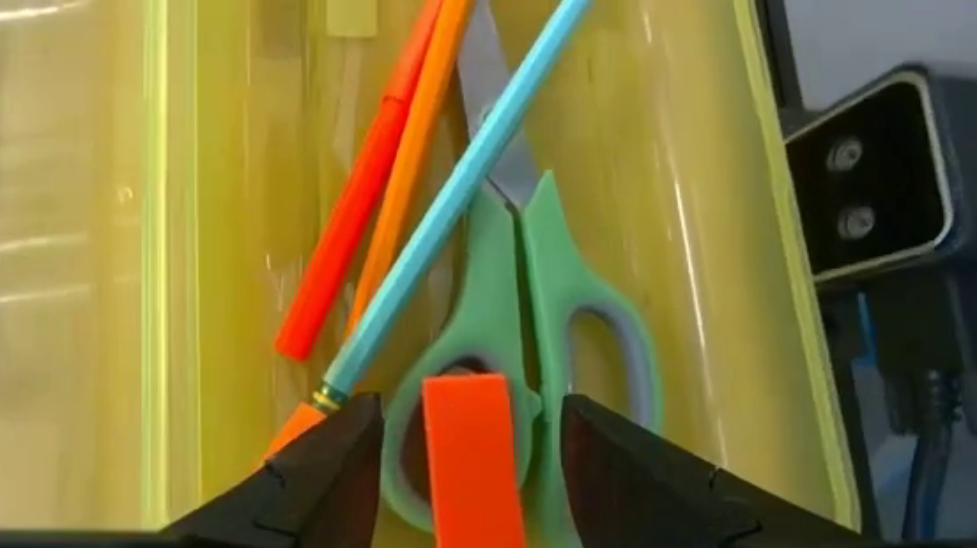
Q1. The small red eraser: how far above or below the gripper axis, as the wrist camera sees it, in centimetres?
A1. Down 0.9 cm.

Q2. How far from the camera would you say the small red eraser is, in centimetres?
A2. 10.8 cm.

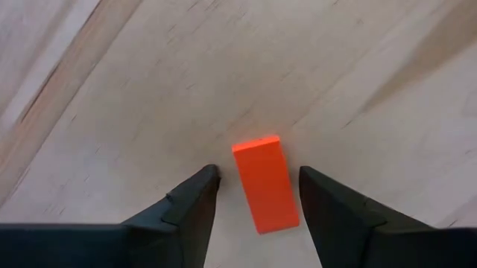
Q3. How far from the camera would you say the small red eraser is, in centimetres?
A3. 9.6 cm.

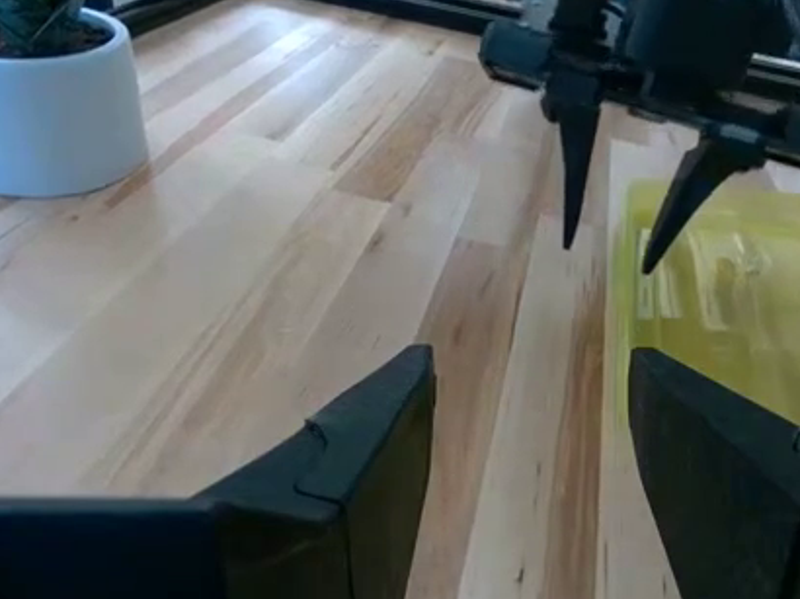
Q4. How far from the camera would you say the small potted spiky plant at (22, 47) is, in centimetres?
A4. 31.2 cm.

